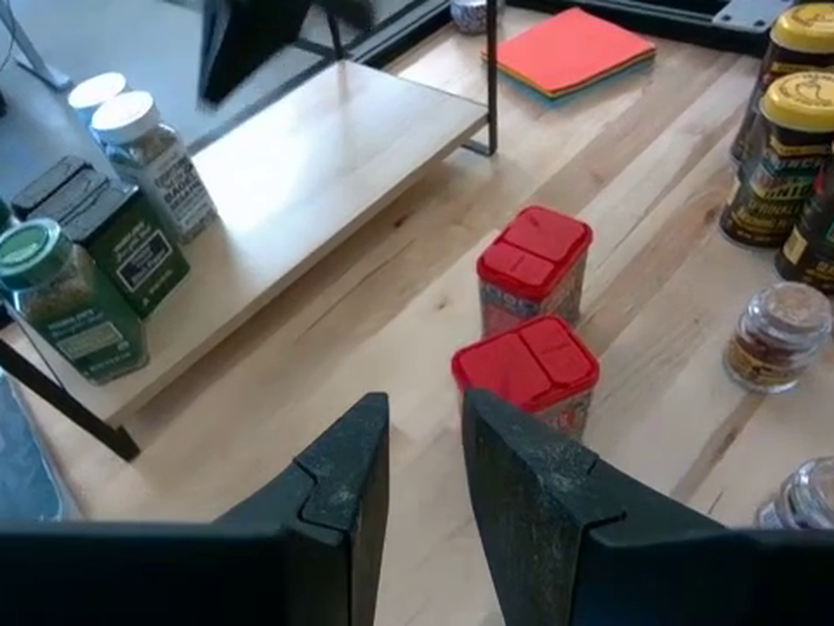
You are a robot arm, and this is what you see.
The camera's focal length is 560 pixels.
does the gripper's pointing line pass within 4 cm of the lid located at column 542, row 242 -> no
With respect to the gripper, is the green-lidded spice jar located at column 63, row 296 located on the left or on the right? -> left
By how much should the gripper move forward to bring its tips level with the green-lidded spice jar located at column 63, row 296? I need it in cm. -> 20 cm
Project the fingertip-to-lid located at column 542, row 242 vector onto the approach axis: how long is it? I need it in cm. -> 23 cm
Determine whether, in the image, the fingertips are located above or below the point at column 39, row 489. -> above
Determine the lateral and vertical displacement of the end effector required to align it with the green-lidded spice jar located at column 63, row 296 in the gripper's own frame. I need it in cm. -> left 18 cm / down 4 cm
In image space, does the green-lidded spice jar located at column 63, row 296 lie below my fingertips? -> no
